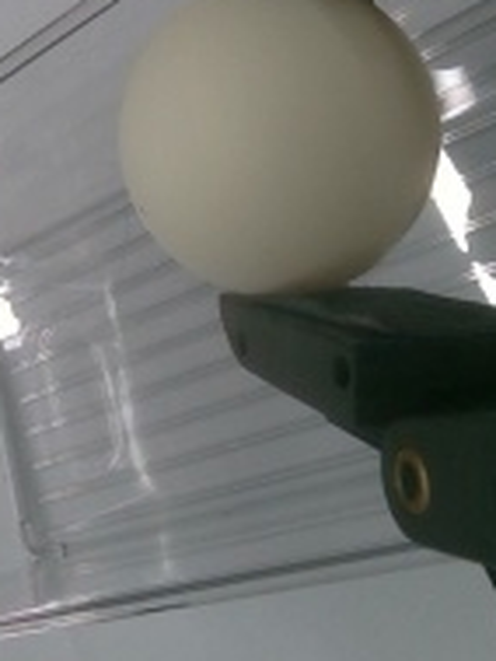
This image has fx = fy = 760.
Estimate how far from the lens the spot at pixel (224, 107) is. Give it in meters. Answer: Roughly 0.066 m from the viewpoint.
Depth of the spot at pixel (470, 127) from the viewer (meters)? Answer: Around 0.168 m.
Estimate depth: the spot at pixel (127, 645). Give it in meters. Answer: About 0.223 m from the camera.
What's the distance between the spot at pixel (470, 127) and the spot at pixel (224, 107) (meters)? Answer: Close to 0.117 m.
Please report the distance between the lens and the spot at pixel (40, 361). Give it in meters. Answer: The camera is 0.237 m from the spot at pixel (40, 361).
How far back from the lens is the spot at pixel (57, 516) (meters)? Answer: 0.235 m from the camera.
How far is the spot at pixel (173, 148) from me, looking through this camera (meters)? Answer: The depth is 0.069 m.
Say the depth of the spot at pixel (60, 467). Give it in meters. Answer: Maybe 0.234 m.
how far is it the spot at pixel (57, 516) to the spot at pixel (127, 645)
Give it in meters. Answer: It comes to 0.041 m.
